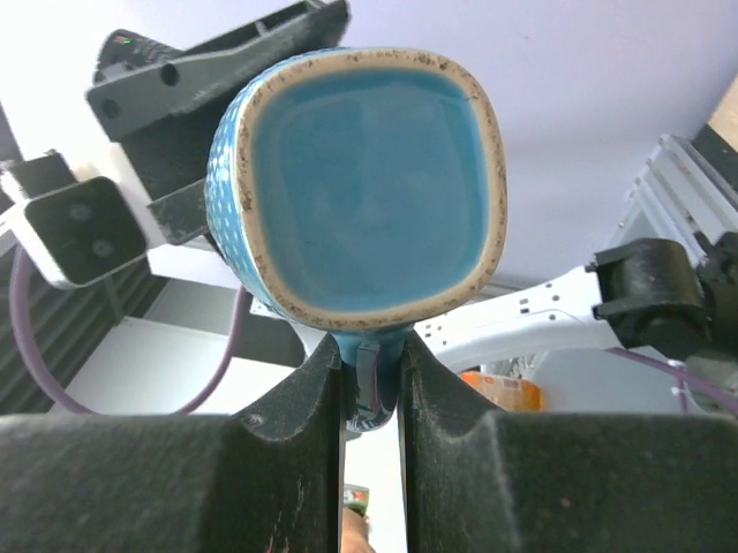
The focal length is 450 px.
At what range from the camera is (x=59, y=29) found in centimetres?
59.0

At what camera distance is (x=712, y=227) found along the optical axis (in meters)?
0.476

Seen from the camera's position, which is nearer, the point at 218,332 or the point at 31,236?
the point at 31,236

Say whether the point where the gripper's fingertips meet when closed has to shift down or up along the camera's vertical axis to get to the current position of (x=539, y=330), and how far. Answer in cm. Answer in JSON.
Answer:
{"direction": "down", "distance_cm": 2.6}

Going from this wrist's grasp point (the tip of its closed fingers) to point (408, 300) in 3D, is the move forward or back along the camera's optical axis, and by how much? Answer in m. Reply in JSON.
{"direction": "back", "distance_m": 0.064}

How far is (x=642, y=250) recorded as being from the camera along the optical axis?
1.199 feet

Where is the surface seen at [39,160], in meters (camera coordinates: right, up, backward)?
(-0.146, 0.053, -0.194)

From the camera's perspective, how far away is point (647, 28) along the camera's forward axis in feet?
1.629

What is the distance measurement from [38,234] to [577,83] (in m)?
0.572

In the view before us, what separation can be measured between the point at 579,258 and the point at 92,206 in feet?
2.277

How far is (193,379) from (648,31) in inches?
125.05

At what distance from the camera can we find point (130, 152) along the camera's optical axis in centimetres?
19.1

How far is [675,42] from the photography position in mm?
501

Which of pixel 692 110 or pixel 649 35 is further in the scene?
pixel 692 110

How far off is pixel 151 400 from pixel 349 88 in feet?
10.905

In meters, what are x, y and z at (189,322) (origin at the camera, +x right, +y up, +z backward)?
(-1.458, -0.306, -3.517)

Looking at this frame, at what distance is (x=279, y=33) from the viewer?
5.92 inches

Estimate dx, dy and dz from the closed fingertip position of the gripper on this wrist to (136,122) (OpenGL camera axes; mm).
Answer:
(-96, 81, -32)

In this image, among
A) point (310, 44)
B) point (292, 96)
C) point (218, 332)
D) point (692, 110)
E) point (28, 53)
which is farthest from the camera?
point (218, 332)

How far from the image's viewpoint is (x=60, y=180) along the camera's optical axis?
0.199m

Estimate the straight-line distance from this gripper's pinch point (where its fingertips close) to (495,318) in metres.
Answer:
0.299

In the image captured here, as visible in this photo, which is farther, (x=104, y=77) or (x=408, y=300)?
(x=104, y=77)

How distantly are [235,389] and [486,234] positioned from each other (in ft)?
10.301

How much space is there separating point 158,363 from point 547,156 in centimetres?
319.2

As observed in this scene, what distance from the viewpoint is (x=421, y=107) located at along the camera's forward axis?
0.258ft

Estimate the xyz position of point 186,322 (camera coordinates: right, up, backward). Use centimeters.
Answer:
(-148.4, -30.6, -351.3)

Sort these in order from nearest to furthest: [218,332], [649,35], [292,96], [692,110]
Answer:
[292,96] < [649,35] < [692,110] < [218,332]
